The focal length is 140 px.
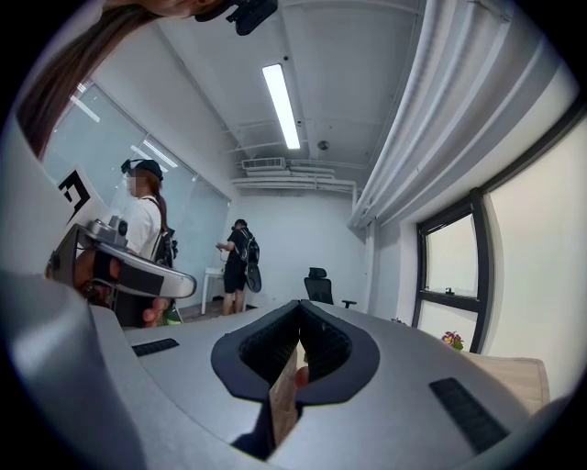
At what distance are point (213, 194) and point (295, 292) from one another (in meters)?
2.597

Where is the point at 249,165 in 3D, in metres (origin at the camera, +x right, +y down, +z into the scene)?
(-1.010, -1.366, 2.531)

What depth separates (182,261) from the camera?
190.1cm

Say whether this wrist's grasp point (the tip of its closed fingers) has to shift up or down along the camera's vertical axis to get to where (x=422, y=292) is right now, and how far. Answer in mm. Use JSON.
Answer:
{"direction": "down", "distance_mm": 625}

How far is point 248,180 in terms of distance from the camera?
9.208ft

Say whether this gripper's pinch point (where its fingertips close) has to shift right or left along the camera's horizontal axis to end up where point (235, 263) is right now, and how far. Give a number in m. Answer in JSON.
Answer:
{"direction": "left", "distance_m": 0.960}

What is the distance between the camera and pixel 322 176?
2522mm

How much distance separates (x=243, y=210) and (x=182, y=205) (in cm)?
147.7

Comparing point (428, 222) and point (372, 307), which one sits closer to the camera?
point (428, 222)

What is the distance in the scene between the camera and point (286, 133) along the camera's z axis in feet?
5.427

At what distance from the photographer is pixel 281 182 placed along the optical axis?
2765 millimetres

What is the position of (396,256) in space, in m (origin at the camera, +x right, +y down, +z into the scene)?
(1.239, 0.296, 1.556)

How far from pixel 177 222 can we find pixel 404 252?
327.4cm

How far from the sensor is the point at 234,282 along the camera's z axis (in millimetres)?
1898

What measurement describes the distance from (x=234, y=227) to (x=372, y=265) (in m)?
2.340

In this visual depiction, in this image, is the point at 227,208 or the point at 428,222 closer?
the point at 428,222

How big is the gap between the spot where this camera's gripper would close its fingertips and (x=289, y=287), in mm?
2703

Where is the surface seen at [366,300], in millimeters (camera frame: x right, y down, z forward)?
(1032, 1047, 1915)

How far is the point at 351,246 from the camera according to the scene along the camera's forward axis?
8.490 feet

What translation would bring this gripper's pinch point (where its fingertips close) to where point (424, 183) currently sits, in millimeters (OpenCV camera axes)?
(1207, -541, 921)

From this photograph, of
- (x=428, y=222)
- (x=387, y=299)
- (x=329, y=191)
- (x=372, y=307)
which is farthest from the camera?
(x=329, y=191)

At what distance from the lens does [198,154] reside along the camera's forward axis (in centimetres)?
194.5

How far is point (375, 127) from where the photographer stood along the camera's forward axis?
1699mm

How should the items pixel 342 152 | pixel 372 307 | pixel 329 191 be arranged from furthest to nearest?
pixel 329 191 > pixel 342 152 > pixel 372 307

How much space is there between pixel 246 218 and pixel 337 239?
2115 mm

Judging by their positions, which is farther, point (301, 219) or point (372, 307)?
point (301, 219)

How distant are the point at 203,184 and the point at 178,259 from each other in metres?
1.411
